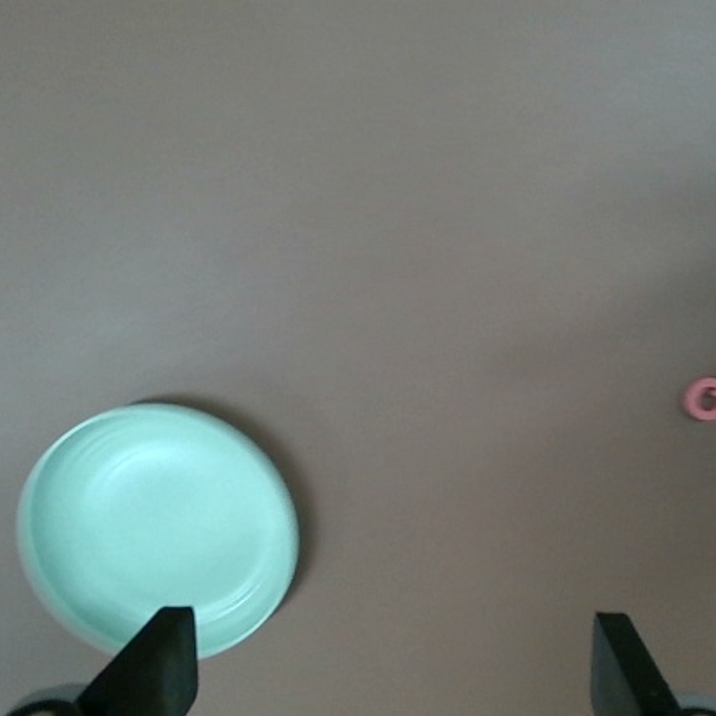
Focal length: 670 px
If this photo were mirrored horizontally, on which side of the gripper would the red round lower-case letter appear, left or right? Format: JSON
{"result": "left"}
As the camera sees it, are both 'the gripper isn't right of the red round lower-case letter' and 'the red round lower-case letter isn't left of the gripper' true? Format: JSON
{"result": "yes"}
